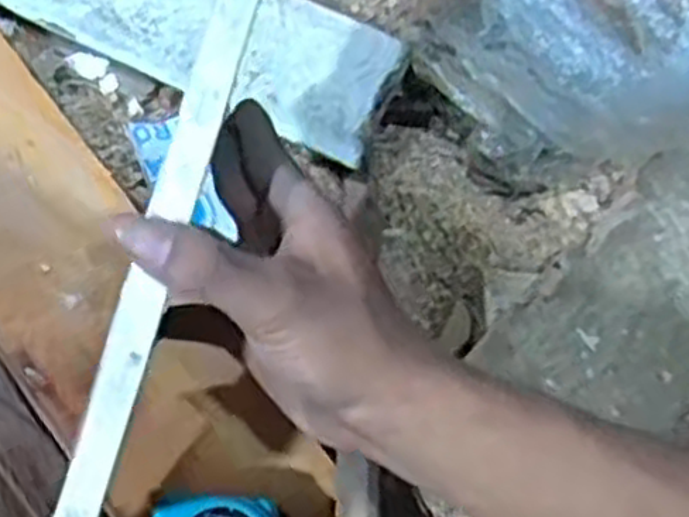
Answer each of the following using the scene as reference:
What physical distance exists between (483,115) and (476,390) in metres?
0.226

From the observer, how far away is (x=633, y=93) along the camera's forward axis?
1.667ft

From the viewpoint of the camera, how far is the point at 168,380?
1.536 ft

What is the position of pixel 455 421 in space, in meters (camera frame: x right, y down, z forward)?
(0.038, 0.059, 0.350)

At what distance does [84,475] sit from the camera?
12.66 inches

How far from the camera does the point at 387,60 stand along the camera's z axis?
1.822 feet

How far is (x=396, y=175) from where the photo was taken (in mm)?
558

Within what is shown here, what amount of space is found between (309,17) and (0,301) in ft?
0.805

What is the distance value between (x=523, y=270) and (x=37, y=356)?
0.267 m

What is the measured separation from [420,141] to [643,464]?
0.915 feet

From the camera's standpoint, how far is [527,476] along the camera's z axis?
349 mm

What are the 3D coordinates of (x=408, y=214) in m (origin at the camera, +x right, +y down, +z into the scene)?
(0.033, -0.024, 0.547)

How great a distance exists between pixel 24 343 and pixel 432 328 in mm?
217

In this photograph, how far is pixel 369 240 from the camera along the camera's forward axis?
0.534 meters

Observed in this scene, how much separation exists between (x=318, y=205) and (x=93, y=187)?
169mm

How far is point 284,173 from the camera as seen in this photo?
389 mm

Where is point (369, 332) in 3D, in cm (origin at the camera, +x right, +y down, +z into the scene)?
(0.8, 2.7, 34.7)

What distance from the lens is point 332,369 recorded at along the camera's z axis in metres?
0.345
